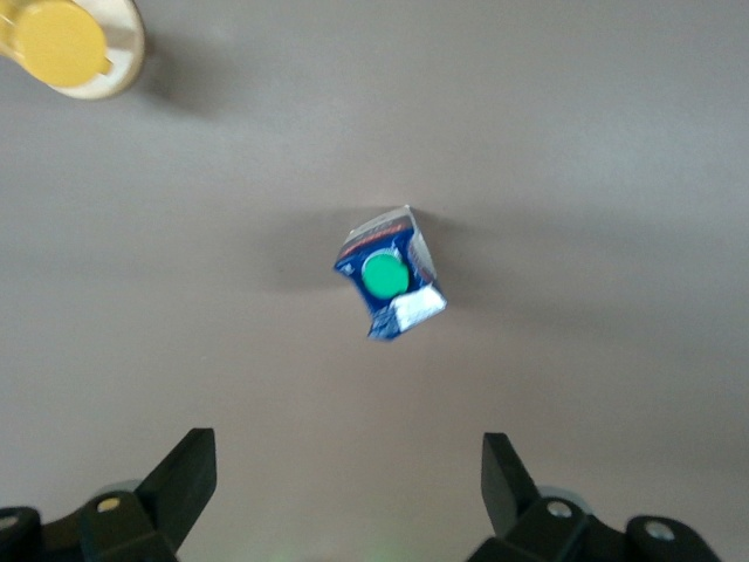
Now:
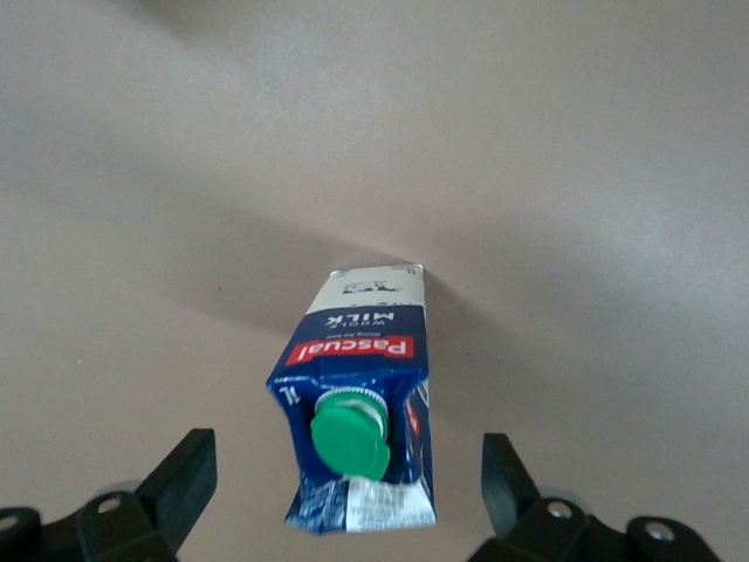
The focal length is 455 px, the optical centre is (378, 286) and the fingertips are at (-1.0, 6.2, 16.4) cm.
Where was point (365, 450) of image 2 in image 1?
[394, 275]
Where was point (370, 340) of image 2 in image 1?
[381, 231]
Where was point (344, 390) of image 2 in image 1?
[375, 254]
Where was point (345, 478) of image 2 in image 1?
[391, 301]
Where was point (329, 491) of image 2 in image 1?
[386, 313]
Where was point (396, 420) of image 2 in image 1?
[406, 257]
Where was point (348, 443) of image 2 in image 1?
[385, 275]
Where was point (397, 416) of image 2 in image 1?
[406, 255]
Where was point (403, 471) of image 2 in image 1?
[416, 282]
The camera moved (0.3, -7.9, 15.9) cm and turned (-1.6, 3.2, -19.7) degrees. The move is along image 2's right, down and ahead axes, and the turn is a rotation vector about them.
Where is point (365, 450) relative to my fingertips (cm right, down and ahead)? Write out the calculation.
Same point in image 1: (394, 275)
Lens distortion: small
With the camera's turn undone = (394, 275) rotated by (1.6, -3.2, 19.7) degrees = (374, 264)
Shift in y = 264 - 450 = -186 px
Pixels from centre = 264 - 286 = -22 px
Depth = (focal length * move down - pixels from centre * move ahead) / shift = (455 * (-7.9) - (-22) * 15.9) / (-186) = (-3594.5 - (-349.8)) / (-186) = -3244.7 / (-186) = 17.4 cm
Right of the camera = (x - centre x) * depth / focal length = (365 - 378) * 17.4 / 455 = -0.5 cm
Down from the camera = (y - centre y) * depth / focal length = (450 - 286) * 17.4 / 455 = 6.3 cm
From the fingertips = (right, down, depth) - fingertips = (-0.5, 6.3, 17.4) - (-1.0, 6.2, 16.4) = (0.5, 0.1, 1.0) cm
Would closing now pinch that exact spot? maybe
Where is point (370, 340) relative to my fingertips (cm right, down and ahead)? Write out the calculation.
Same point in image 1: (381, 231)
Lens distortion: small
With the camera's turn undone = (381, 231) rotated by (1.6, -3.2, 19.7) degrees = (377, 218)
Shift in y = 218 - 340 = -122 px
Pixels from centre = 218 - 286 = -68 px
Depth = (focal length * move down - pixels from centre * move ahead) / shift = (455 * (-7.9) - (-68) * 15.9) / (-122) = (-3594.5 - (-1081.2)) / (-122) = -2513.3 / (-122) = 20.6 cm
Right of the camera = (x - centre x) * depth / focal length = (370 - 378) * 20.6 / 455 = -0.4 cm
Down from the camera = (y - centre y) * depth / focal length = (340 - 286) * 20.6 / 455 = 2.4 cm
From the fingertips = (right, down, depth) - fingertips = (-0.4, 2.4, 20.6) - (-1.0, 6.2, 16.4) = (0.6, -3.8, 4.2) cm
Would closing now pinch that exact spot? no
